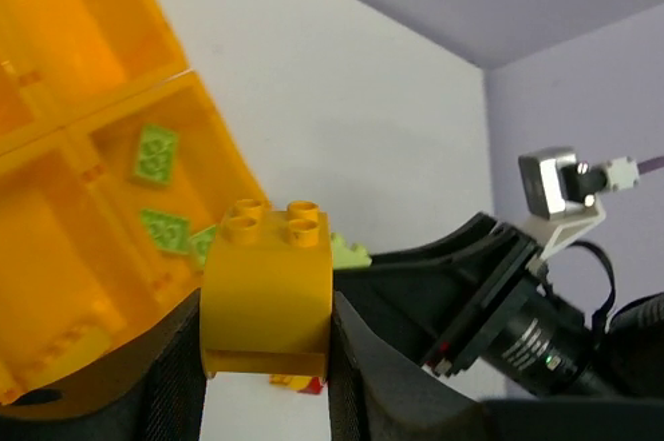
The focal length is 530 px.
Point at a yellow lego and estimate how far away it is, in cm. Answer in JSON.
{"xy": [268, 271], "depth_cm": 12.8}
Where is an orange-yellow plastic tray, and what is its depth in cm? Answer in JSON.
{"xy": [212, 178], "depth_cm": 45.7}
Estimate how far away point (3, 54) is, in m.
0.323
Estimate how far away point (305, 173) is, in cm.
58.2
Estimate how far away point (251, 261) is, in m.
0.130
